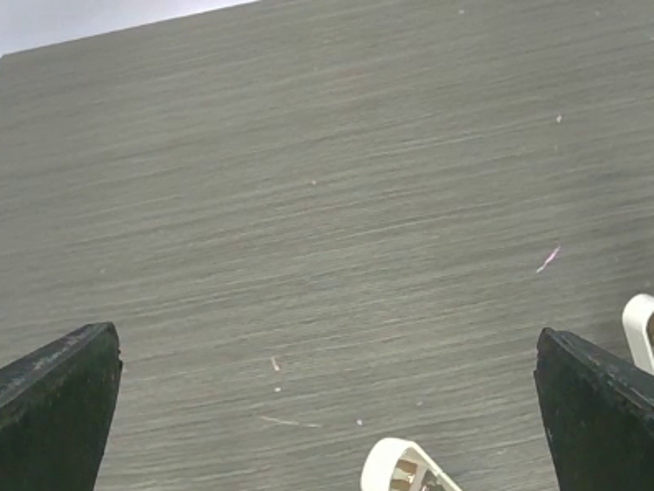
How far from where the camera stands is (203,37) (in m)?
0.638

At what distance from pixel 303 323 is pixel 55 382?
1.134 ft

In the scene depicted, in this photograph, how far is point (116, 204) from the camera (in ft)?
1.788

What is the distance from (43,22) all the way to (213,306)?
1.216 feet

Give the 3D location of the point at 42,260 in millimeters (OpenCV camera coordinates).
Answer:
(-210, 11, 527)

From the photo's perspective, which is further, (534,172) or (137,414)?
(534,172)

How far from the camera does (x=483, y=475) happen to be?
1.269ft

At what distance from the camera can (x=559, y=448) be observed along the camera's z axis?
5.25 inches

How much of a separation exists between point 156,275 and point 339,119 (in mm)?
183

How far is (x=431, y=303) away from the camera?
1.482 feet

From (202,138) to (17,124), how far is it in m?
0.176

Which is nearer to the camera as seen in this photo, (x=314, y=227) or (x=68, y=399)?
(x=68, y=399)

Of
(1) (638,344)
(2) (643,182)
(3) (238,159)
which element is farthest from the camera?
(3) (238,159)

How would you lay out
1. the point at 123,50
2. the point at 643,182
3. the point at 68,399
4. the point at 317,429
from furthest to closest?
the point at 123,50
the point at 643,182
the point at 317,429
the point at 68,399

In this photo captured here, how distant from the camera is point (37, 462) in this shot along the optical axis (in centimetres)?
10.8

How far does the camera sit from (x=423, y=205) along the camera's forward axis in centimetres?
49.5

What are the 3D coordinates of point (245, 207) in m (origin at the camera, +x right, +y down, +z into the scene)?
(-0.059, -0.028, 0.522)

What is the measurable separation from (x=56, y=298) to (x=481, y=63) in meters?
0.366

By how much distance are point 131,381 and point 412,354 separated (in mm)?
180

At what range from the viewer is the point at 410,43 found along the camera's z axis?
0.588 m

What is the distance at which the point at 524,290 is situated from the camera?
1.462 feet

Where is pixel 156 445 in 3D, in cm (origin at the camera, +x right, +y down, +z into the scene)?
(-10.3, 12.1, 43.0)

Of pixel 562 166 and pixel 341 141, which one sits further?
pixel 341 141
